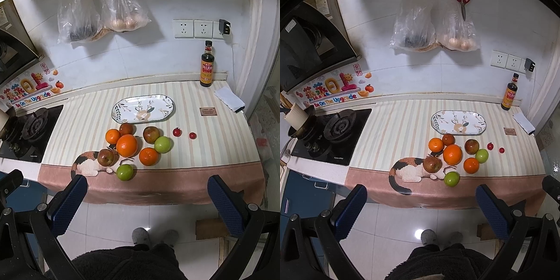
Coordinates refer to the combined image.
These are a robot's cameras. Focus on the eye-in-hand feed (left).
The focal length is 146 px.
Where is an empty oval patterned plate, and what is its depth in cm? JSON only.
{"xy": [122, 113], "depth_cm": 65.3}
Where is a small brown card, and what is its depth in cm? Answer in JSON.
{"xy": [207, 111], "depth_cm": 59.2}
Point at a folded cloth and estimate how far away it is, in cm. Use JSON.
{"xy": [228, 99], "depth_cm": 59.4}
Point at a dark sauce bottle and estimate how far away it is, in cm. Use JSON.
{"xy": [206, 68], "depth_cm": 58.8}
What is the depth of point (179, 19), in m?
0.454
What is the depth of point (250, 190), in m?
0.440
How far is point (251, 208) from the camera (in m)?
0.062
